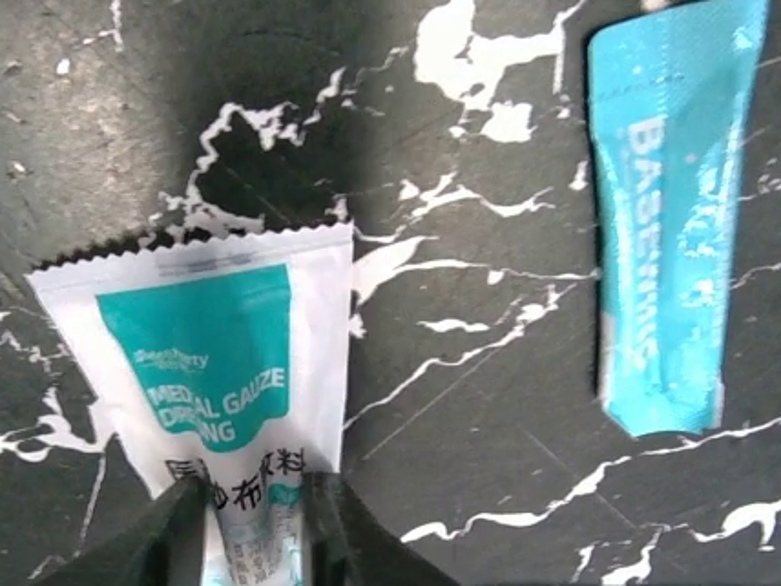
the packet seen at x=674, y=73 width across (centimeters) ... 2.3
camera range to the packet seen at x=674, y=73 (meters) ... 0.107
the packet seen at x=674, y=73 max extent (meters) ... 0.075
